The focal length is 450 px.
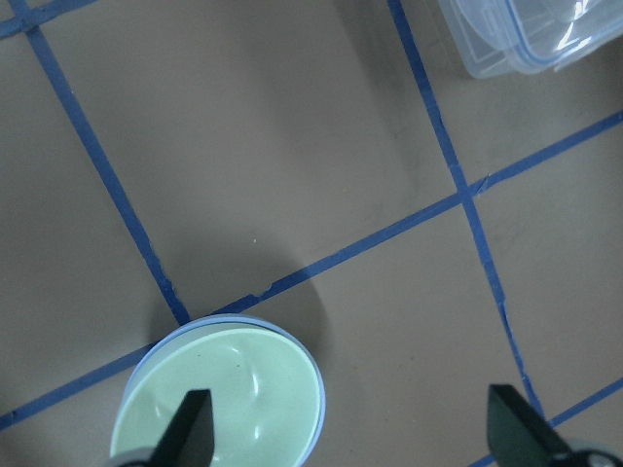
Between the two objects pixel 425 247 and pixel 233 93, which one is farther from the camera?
pixel 425 247

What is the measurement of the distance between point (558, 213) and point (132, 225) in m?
0.354

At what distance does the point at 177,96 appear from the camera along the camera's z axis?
32.3 centimetres

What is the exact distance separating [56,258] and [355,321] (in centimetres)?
23.2

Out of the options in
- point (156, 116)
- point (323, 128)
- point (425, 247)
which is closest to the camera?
point (156, 116)

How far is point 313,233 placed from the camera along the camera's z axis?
358mm

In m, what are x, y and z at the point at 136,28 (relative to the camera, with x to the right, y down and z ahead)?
(-0.122, -0.141, 0.311)

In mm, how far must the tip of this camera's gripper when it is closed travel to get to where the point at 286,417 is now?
194

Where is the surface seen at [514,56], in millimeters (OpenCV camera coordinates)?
(130, -115, 293)

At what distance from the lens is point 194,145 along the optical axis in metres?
0.330

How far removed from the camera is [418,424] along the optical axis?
40.3cm

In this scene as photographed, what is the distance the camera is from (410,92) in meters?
0.356

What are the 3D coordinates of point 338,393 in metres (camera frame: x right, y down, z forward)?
(0.021, 0.136, 0.384)

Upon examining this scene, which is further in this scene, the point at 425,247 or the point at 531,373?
the point at 531,373

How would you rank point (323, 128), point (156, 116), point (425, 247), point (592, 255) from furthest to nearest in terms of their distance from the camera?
point (592, 255) > point (425, 247) > point (323, 128) > point (156, 116)

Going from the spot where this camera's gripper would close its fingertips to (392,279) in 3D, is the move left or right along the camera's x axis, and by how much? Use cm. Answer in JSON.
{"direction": "right", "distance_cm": 5.4}

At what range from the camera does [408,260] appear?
1.237 feet

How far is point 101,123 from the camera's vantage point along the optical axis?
31.6 cm

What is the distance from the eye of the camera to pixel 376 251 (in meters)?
0.370

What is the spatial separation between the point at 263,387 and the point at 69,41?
28.0 cm

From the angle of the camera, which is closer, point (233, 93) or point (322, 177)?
point (233, 93)

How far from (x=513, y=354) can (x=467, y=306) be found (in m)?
0.071

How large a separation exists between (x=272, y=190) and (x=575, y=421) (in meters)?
0.370

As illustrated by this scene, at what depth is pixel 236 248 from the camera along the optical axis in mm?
348

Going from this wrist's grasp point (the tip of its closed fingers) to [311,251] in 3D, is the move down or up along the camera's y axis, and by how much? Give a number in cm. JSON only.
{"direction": "up", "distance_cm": 4.3}

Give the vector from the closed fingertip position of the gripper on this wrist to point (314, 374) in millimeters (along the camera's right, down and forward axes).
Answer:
(-11, 40, 153)

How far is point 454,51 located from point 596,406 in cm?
36.4
